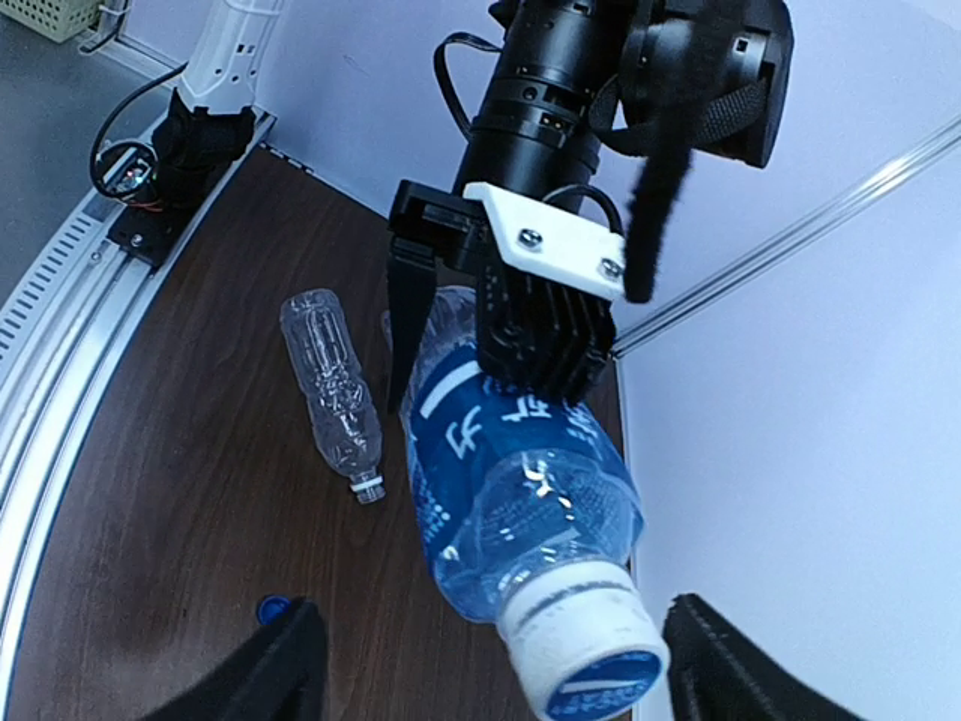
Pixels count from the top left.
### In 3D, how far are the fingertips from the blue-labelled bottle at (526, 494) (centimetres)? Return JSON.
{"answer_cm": 3.2}

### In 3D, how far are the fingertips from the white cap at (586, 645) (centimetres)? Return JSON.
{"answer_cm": 2.0}

